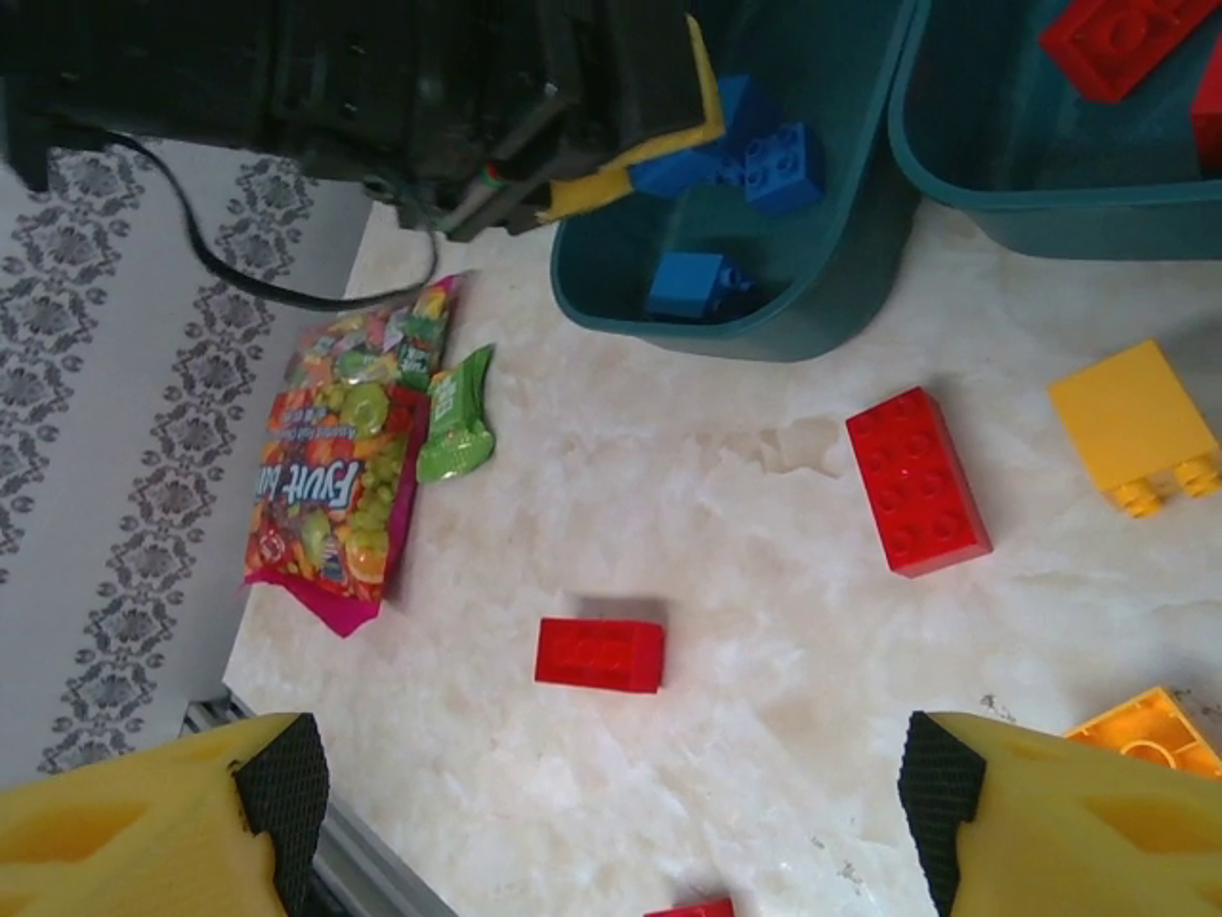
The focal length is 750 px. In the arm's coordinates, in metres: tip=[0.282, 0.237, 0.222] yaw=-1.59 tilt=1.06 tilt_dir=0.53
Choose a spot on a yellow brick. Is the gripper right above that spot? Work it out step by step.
Yellow brick: pixel (1142, 440)
Spot straight below the gripper: (1062, 759)
Offset right in the image ≈ 0.047 m
Offset up in the image ≈ 0.086 m
Image right, in the arm's axes = (cos(yaw), sin(yaw)) = (cos(-1.59), sin(-1.59)) = (-0.019, -1.000)
Image up, in the arm's axes = (-sin(yaw), cos(yaw)) = (1.000, -0.019)
Move = offset right × image right + offset up × image up = 0.047 × (-0.019, -1.000) + 0.086 × (1.000, -0.019) = (0.085, -0.049) m
New position = tip + move = (0.282, 0.237) + (0.085, -0.049) = (0.367, 0.188) m
Distance to move = √(0.085² + (-0.049)²) = 0.098 m
Lined up (within 0.02 m)? 0.098 ≥ 0.02, so no
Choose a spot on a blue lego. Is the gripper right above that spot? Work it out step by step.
Blue lego: pixel (783, 161)
Spot straight below the gripper: (1062, 759)
Offset right in the image ≈ -0.054 m
Offset up in the image ≈ 0.258 m
Image right, in the arm's axes = (cos(yaw), sin(yaw)) = (cos(-1.59), sin(-1.59)) = (-0.019, -1.000)
Image up, in the arm's axes = (-sin(yaw), cos(yaw)) = (1.000, -0.019)
Move = offset right × image right + offset up × image up = -0.054 × (-0.019, -1.000) + 0.258 × (1.000, -0.019) = (0.259, 0.049) m
New position = tip + move = (0.282, 0.237) + (0.259, 0.049) = (0.541, 0.286) m
Distance to move = √(0.259² + 0.049²) = 0.264 m
Lined up (within 0.02 m)? 0.264 ≥ 0.02, so no
